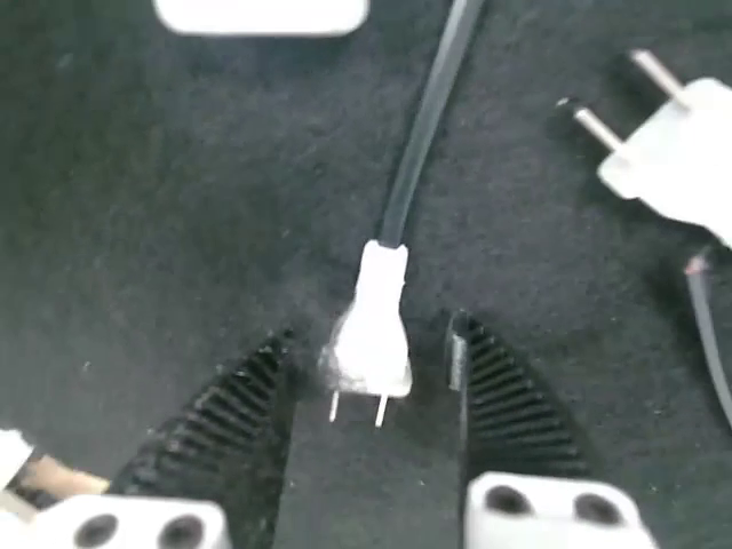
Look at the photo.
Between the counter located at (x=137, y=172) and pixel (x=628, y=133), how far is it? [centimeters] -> 10.5 cm.
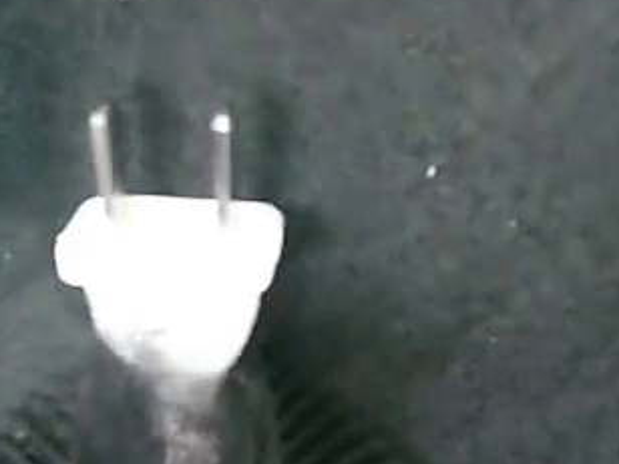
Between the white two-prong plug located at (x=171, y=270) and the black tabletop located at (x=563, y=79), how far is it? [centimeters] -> 4.8 cm.
